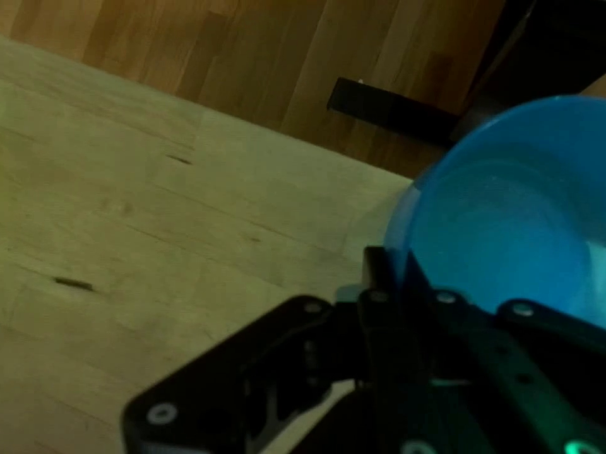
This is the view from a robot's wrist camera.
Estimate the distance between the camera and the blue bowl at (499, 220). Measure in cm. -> Roughly 18.8 cm.
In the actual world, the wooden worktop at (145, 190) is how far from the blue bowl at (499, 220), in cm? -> 16.3 cm or so.
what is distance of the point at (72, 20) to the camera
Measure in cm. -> Its depth is about 125.0 cm.
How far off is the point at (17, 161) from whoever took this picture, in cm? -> 23.7 cm or so.
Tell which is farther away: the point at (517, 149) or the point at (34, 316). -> The point at (34, 316) lies farther out.
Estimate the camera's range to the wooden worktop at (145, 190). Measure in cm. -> I'd say 22.8 cm.
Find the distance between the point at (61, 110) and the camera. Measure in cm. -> About 23.5 cm from the camera.
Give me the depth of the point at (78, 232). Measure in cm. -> About 23.1 cm.
